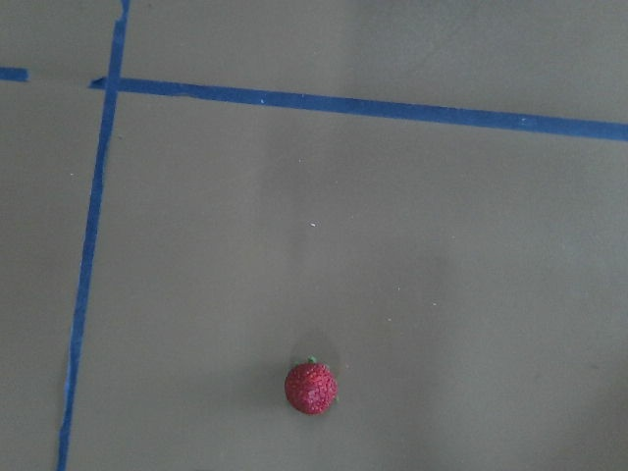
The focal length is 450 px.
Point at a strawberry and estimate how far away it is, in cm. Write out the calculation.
Location: (310, 385)
Opposite edges: (292, 368), (329, 405)
Size in pixels = √((329 − 292)² + (405 − 368)²) = 52 px
Actual size ≈ 3.1 cm
Distance = focal length × actual size ÷ size in pixels = 450 × 3.1 ÷ 52 = 26.8 cm
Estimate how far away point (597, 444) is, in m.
0.266
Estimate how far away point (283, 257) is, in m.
0.300
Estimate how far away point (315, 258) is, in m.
0.296
